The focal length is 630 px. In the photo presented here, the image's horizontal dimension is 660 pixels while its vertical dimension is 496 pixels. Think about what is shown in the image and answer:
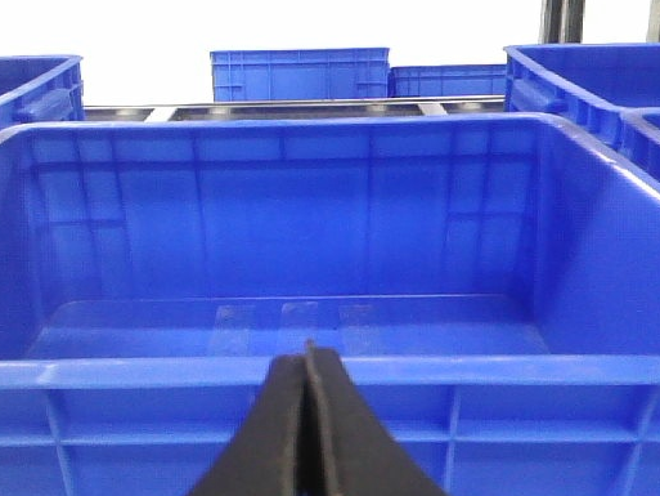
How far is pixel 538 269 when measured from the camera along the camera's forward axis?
499mm

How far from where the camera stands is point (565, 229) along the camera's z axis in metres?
0.450

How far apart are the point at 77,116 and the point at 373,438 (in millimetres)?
740

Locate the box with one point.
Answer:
(214, 415)

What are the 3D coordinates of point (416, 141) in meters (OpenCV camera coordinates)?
(0.066, -0.082, 0.487)

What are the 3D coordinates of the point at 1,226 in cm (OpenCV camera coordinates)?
(-23.3, -1.6, 44.1)

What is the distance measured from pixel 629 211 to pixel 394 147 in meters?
0.180

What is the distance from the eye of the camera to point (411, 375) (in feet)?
0.691

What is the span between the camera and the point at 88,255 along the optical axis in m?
0.521

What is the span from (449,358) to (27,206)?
38.7 cm

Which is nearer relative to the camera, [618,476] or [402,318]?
[618,476]

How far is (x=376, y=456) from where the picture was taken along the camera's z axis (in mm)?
80

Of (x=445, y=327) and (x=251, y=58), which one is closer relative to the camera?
(x=445, y=327)

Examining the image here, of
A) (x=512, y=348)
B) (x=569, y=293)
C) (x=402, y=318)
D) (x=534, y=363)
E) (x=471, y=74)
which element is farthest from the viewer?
(x=471, y=74)

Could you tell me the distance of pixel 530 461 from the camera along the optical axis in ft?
0.761

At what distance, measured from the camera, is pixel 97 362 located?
0.693 feet

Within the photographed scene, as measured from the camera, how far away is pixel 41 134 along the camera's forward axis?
18.78 inches

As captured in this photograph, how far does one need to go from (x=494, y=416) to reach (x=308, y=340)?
0.268m
